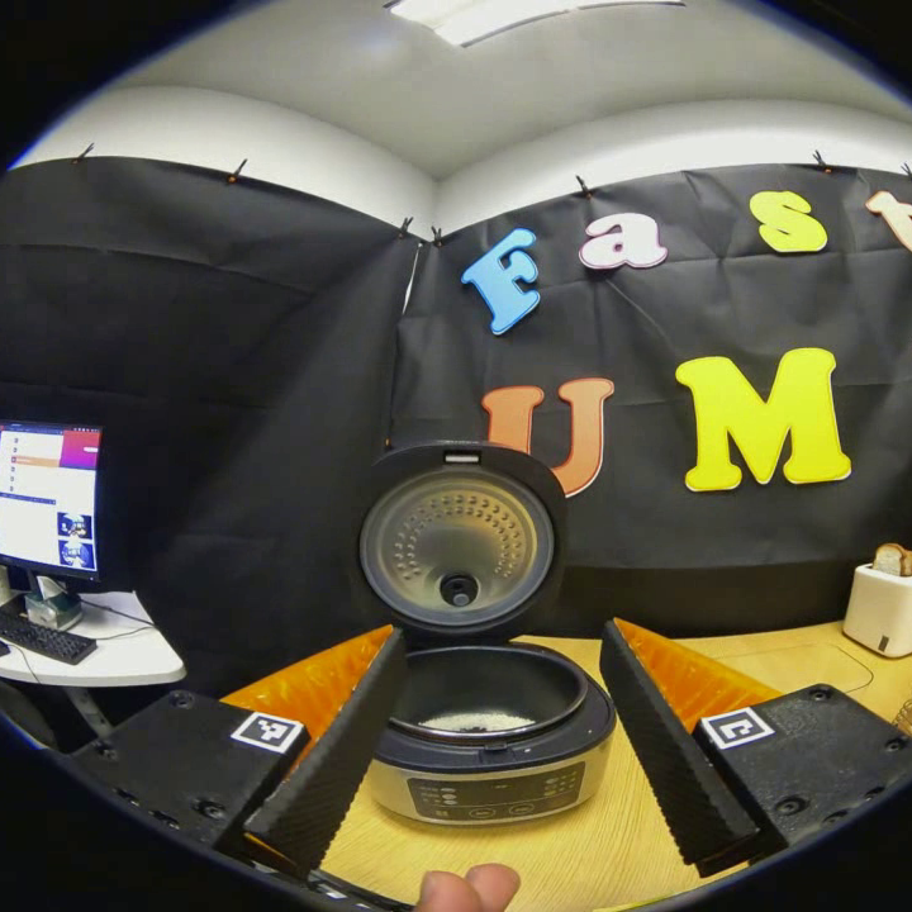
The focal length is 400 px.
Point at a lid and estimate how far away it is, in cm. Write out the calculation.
Position in the image: (459, 542)
Endpoints: (357, 543), (561, 543)
Span in the image = 561 - 357 = 204 px
Physical span ≈ 19.3 cm
Depth = focal length * physical span / span in the image = 400 * 19.3 / 204 = 37.8 cm
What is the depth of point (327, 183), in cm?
116.2
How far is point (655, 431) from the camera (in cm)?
73.9
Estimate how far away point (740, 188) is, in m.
0.616
